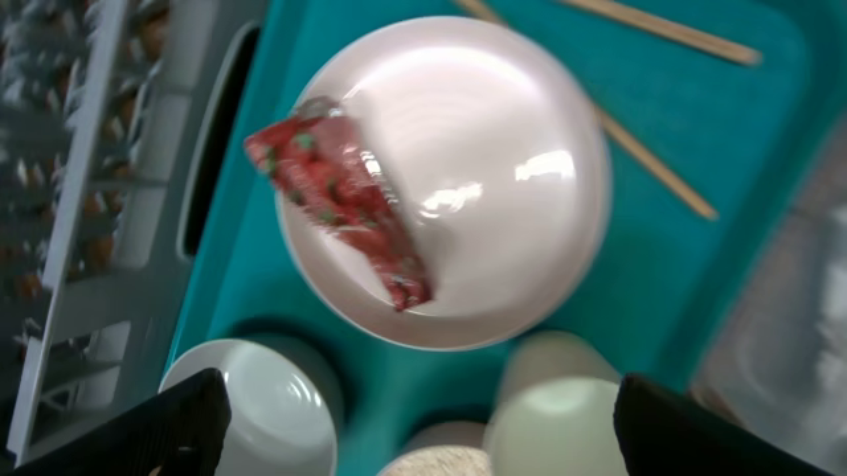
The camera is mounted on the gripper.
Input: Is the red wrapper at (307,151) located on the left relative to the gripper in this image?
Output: Yes.
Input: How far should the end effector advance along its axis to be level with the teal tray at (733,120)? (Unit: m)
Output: 0.160 m.
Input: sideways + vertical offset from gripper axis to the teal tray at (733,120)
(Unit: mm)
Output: Right 166 mm; up 33 mm.
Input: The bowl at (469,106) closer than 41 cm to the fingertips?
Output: Yes.
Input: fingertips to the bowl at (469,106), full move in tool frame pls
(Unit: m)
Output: Right 0.027 m; up 0.037 m; forward 0.179 m.
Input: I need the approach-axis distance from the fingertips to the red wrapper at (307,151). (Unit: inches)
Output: 6.3 in.
